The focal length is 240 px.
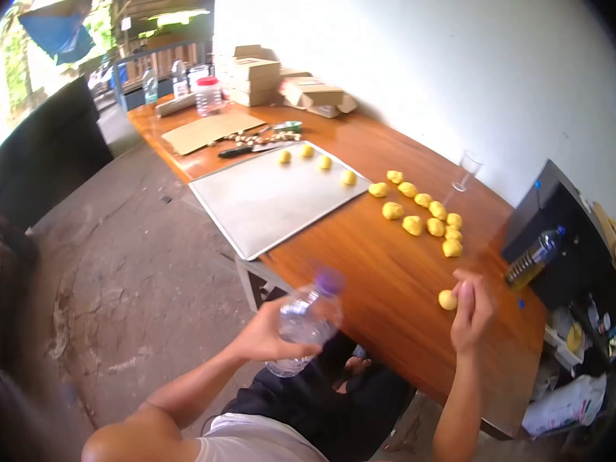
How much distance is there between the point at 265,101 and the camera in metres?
1.050

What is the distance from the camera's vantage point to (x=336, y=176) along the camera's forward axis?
27.87 inches

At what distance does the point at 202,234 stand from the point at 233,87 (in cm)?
96.6

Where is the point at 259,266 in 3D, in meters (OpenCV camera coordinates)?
(-0.159, 0.119, 0.763)

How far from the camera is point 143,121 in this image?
935 millimetres

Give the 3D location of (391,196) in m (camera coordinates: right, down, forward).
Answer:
(0.253, -0.105, 0.688)

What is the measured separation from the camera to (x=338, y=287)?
1.500 ft

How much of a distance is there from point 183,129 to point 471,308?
3.623 ft

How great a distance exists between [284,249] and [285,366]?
0.835 ft

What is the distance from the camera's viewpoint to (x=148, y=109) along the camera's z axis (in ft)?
3.170

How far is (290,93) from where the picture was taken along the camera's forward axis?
0.911 meters

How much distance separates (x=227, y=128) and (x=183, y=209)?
1061mm

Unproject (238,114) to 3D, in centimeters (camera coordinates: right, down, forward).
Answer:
(-32.5, -55.5, 99.8)

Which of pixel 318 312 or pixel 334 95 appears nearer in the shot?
pixel 318 312

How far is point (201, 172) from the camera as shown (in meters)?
0.664

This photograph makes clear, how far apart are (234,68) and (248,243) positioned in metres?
0.948

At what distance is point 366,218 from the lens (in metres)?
0.608

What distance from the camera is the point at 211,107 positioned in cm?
94.3

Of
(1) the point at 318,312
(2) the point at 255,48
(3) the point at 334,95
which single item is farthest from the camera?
(2) the point at 255,48

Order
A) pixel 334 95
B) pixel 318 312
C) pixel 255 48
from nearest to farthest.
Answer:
pixel 318 312
pixel 334 95
pixel 255 48

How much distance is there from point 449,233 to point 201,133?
94.9 cm
